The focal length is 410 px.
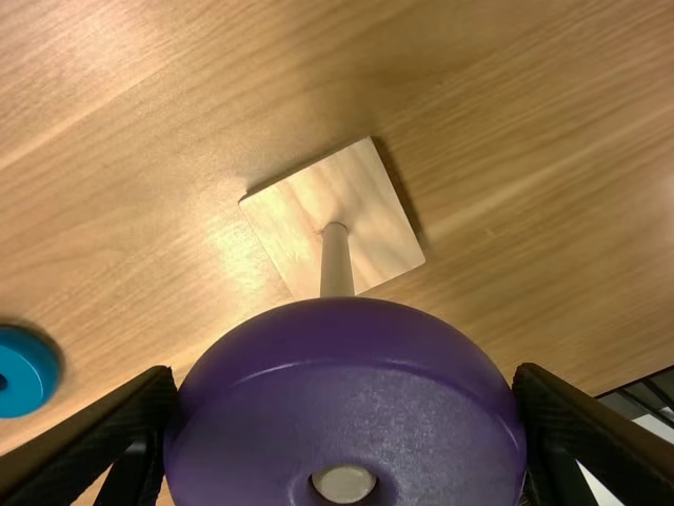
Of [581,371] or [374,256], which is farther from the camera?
[581,371]

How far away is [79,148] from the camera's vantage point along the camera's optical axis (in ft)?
0.784

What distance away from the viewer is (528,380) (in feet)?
0.257

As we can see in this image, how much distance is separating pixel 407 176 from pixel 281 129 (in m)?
0.080

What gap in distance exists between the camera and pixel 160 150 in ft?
0.791

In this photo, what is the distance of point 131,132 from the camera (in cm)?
23.7

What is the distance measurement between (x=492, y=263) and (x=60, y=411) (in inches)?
13.08

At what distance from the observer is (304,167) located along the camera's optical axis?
0.768 ft

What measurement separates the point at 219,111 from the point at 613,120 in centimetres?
23.3

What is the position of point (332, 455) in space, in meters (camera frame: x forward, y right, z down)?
(0.076, -0.002, 0.038)

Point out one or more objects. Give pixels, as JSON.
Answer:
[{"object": "peg", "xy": [335, 269]}, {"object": "purple ring", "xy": [348, 412]}]

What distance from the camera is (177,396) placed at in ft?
0.268

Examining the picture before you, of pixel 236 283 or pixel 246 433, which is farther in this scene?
pixel 236 283

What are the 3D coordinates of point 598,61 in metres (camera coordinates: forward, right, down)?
(0.232, 0.147, -0.108)

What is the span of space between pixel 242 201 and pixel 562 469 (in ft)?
0.665

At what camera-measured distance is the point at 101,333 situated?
283mm

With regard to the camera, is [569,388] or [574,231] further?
[574,231]

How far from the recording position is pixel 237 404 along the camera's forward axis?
7.2 cm
